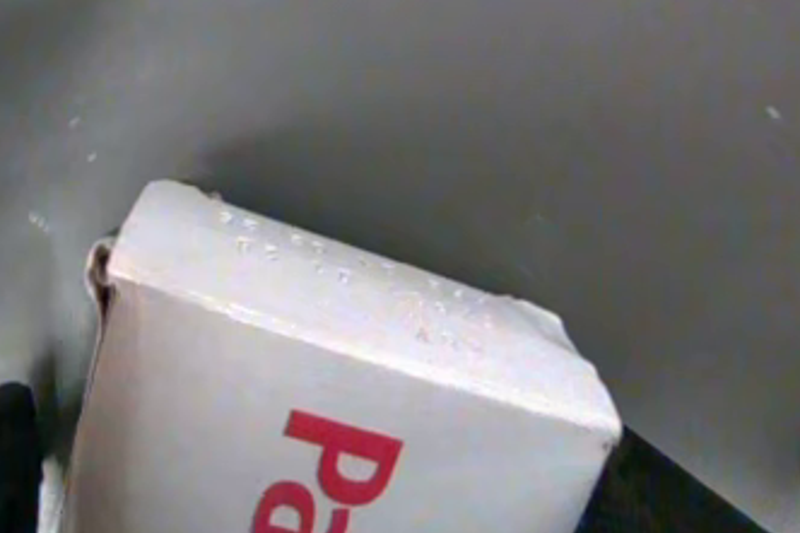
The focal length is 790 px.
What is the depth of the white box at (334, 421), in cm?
7.2
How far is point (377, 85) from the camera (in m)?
0.090
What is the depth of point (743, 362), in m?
0.094
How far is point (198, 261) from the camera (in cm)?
7.3
